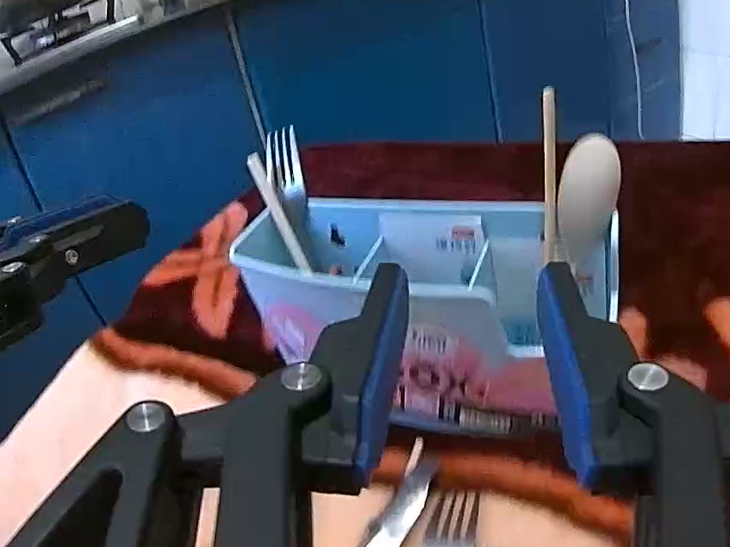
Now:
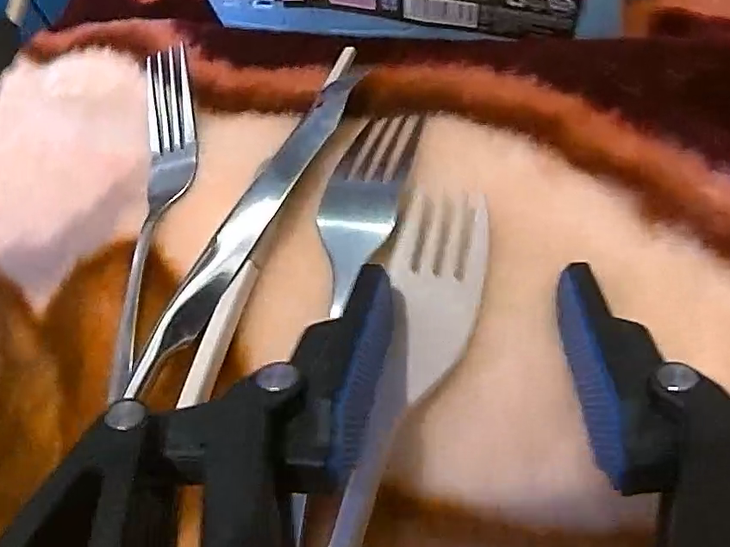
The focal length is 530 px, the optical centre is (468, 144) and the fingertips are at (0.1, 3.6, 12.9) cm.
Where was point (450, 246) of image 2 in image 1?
out of view
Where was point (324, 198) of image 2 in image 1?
out of view
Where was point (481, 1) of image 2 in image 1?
[513, 419]
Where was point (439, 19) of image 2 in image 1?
[484, 427]
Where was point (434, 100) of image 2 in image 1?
[485, 483]
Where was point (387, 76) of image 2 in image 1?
[450, 464]
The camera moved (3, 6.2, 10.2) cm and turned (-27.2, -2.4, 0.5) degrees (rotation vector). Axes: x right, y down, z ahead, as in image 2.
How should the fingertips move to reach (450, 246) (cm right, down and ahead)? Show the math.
Same point in image 1: out of view, so can't triangulate
Depth by eye ≈ 13.6 cm
Right of the camera = (x − centre x) × depth / focal length = (450 − 468) × 13.6 / 530 = -0.5 cm
Down from the camera = (y − centre y) × depth / focal length = (246 − 144) × 13.6 / 530 = 2.6 cm
From the fingertips = (right, down, depth) − fingertips = (-0.5, 2.6, 13.6) − (0.1, 3.6, 12.9) = (-0.6, -1.0, 0.7) cm
Between the fingers? maybe
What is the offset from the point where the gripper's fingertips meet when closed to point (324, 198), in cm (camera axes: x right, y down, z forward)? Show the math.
Same point in image 1: out of view, so can't triangulate
Depth by eye ≈ 14.7 cm
Right of the camera = (x − centre x) × depth / focal length = (324 − 468) × 14.7 / 530 = -4.0 cm
Down from the camera = (y − centre y) × depth / focal length = (198 − 144) × 14.7 / 530 = 1.5 cm
From the fingertips = (right, down, depth) − fingertips = (-4.0, 1.5, 14.7) − (0.1, 3.6, 12.9) = (-4.1, -2.1, 1.8) cm
Between the fingers? no
